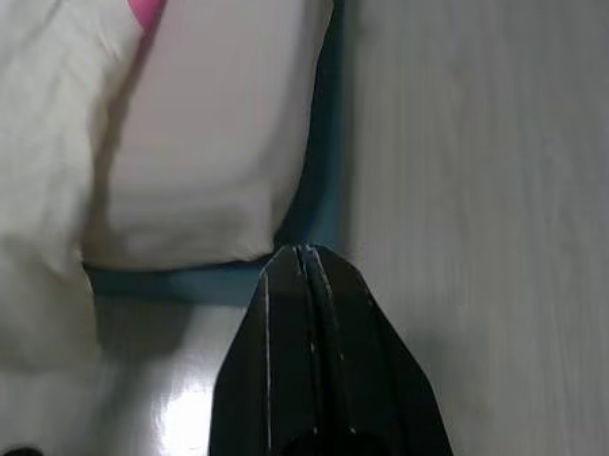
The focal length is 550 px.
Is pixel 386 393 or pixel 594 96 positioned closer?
pixel 386 393

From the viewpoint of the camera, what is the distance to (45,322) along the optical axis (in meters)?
0.388

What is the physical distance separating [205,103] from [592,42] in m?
0.778

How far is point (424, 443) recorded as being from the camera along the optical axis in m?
0.071

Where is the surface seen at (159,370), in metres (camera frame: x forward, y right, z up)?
(0.677, -0.182, -0.176)

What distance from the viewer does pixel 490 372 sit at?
27.01 inches

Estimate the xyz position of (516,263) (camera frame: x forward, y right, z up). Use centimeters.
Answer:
(73.3, 27.1, -4.4)

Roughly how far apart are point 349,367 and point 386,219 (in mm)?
685

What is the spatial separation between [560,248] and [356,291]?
73.0cm

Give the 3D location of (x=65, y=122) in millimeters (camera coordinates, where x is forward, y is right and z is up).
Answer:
(310, -142, 63)

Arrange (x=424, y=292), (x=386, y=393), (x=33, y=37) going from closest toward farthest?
(x=386, y=393) → (x=33, y=37) → (x=424, y=292)

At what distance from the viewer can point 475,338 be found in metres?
0.697

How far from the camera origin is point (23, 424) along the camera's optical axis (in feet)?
2.137

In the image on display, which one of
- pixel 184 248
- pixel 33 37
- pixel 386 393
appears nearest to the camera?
pixel 386 393

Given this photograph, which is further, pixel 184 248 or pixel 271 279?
pixel 184 248

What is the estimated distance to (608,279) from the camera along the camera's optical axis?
728 mm

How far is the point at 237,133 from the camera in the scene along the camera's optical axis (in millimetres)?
355

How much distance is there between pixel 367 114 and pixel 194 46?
0.479 m

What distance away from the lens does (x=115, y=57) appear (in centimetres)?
34.0

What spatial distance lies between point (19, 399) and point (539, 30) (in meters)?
0.930

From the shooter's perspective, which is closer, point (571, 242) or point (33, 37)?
point (33, 37)

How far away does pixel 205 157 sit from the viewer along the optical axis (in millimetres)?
347

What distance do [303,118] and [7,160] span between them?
0.651 ft
